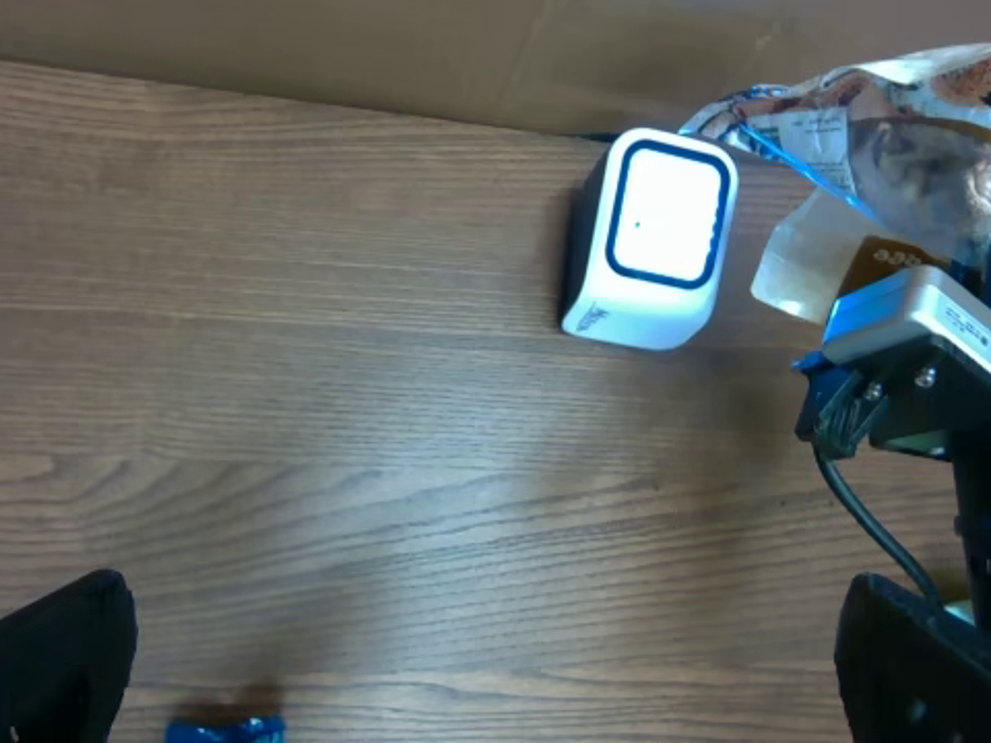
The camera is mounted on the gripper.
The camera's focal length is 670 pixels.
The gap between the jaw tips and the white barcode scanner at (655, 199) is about 37 cm.
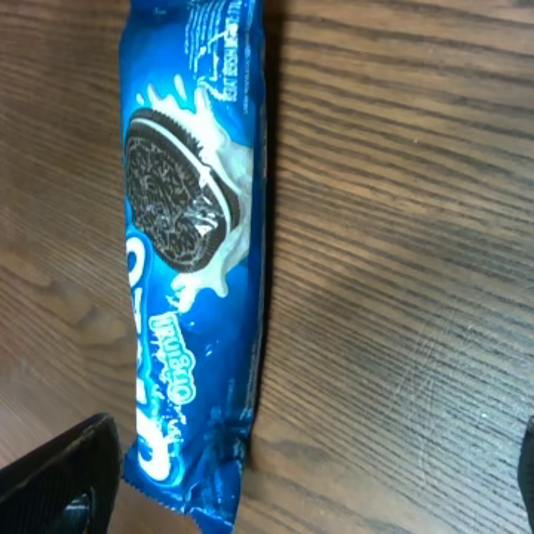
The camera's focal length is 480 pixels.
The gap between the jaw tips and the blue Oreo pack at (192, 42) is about 11 cm.
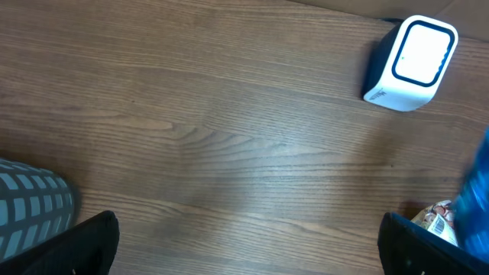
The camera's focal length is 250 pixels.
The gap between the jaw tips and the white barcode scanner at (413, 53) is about 40 cm.
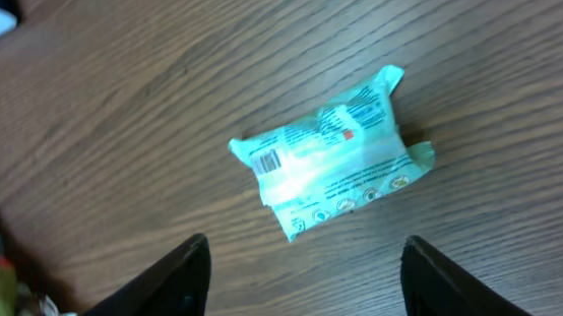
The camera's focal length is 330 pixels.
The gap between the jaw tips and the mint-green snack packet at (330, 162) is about 11 cm.
